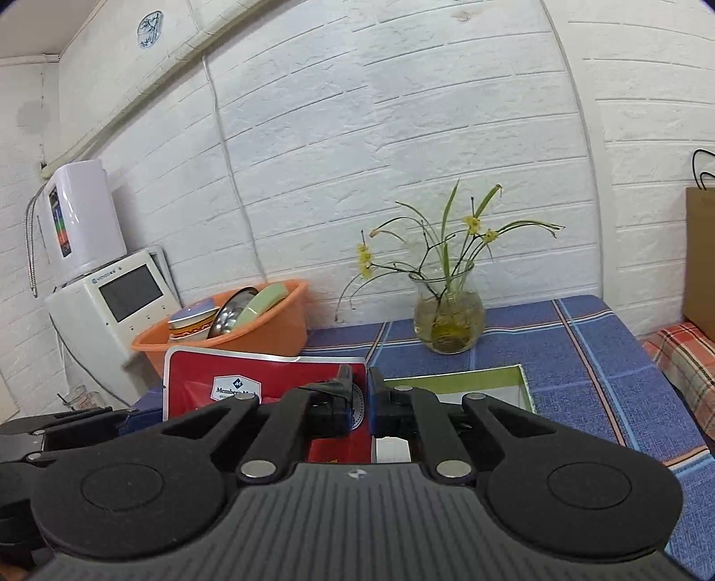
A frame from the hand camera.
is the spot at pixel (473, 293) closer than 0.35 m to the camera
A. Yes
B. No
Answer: B
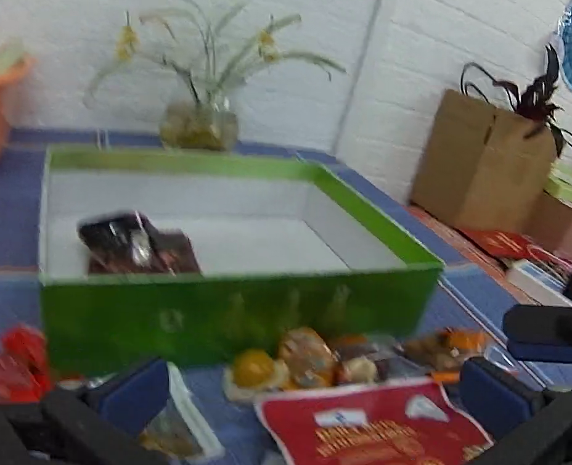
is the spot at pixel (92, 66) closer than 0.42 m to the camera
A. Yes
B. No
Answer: B
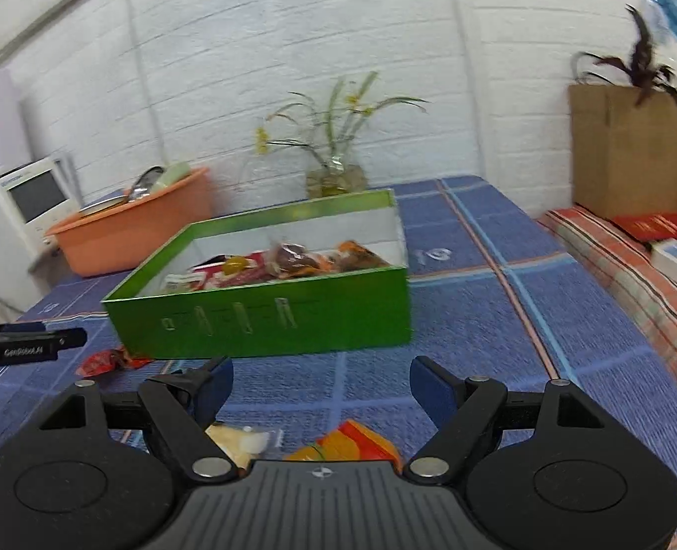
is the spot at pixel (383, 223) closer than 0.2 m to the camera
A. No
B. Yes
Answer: A
